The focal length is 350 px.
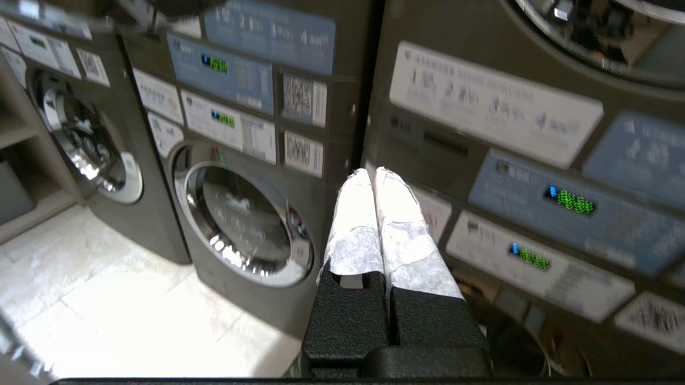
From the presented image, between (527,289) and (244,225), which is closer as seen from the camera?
(527,289)

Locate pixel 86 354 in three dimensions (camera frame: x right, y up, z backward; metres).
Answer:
(-0.945, -0.592, -1.266)

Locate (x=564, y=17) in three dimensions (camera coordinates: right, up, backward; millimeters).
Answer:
(243, 194, -379)

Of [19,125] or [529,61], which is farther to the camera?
[19,125]

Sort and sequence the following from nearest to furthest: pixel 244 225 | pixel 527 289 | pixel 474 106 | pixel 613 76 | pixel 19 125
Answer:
pixel 613 76 → pixel 474 106 → pixel 527 289 → pixel 244 225 → pixel 19 125

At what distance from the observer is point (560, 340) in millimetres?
656

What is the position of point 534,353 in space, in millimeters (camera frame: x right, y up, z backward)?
(399, -333, -718)

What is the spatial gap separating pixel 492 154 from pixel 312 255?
608mm

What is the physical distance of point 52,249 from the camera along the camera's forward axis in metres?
1.560

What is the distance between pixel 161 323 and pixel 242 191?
30.96 inches

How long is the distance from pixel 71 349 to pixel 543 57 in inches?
66.37

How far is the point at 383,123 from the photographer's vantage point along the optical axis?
599mm

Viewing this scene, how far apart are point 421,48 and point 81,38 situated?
950 mm

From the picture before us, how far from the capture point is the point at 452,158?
0.553 metres

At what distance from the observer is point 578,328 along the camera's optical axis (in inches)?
24.25

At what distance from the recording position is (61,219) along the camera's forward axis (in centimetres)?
168.2

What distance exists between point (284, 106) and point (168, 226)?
0.960 metres

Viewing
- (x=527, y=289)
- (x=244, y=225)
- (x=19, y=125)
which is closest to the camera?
(x=527, y=289)

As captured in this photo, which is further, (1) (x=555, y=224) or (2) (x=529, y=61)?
(1) (x=555, y=224)

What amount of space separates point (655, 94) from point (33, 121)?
1.963 m

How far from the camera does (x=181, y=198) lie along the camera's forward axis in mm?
1149

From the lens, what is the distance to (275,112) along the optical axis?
0.723 m

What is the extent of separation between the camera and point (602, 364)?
644 millimetres
